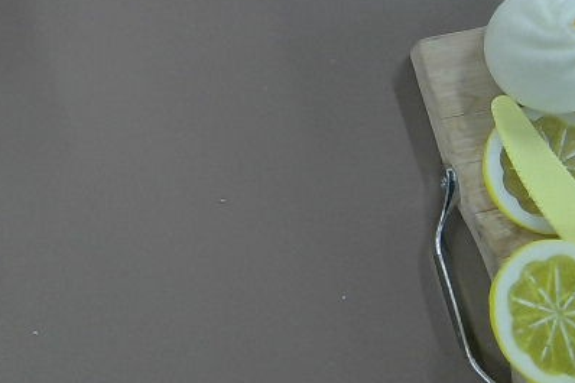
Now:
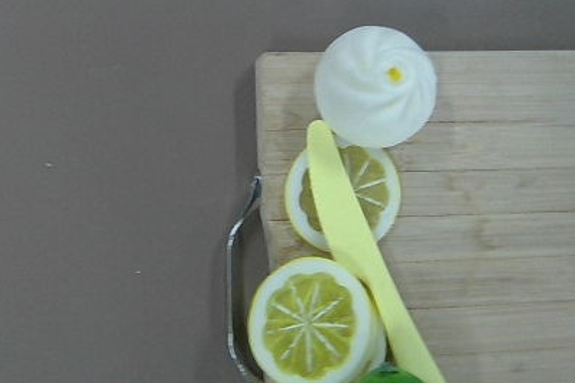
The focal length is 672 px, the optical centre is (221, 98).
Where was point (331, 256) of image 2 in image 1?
[559, 237]
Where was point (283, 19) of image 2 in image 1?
[427, 5]
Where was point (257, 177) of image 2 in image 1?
[449, 169]
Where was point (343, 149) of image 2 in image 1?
[535, 121]
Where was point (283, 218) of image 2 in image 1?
[491, 208]
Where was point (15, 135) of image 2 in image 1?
[181, 177]
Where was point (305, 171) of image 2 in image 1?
[501, 151]
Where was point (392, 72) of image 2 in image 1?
out of view
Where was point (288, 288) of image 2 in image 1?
[525, 279]
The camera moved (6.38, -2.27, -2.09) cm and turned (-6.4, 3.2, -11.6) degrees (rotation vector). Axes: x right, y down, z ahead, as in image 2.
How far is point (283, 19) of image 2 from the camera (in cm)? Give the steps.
In image 1: (427, 5)
Lens distortion: small
Without the rotation = (427, 5) rotated by (6.4, -3.2, 11.6) degrees = (412, -30)
Parallax in x = 412 - 283 = 129 px
Pixels from centre = 412 - 221 = 191 px
Depth = (focal length * move right - pixels from centre * move ahead) / parallax = (672 * 6.38 - 191 * (-2.09)) / 129 = (4287.36 - (-399.19)) / 129 = 4686.55 / 129 = 36.3 cm
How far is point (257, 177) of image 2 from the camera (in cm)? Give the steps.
In image 1: (449, 169)
Lens distortion: small
Without the rotation = (449, 169) rotated by (6.4, -3.2, 11.6) degrees = (395, 133)
Parallax in x = 395 - 257 = 138 px
Pixels from centre = 395 - 221 = 174 px
Depth = (focal length * move right - pixels from centre * move ahead) / parallax = (672 * 6.38 - 174 * (-2.09)) / 138 = (4287.36 - (-363.66)) / 138 = 4651.02 / 138 = 33.7 cm
